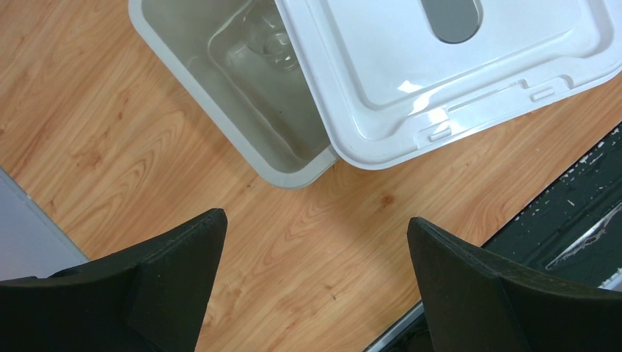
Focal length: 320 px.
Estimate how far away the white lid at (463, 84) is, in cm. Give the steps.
True size ≈ 19.1 cm
Edge pixels: (309, 84), (596, 84)
Apparent size = 596 - 309 = 287 px
Depth = focal length × true size / apparent size = 320 × 19.1 / 287 = 21.3 cm
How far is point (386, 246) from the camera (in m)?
0.384
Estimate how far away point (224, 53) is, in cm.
38.2
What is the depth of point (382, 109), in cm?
21.9
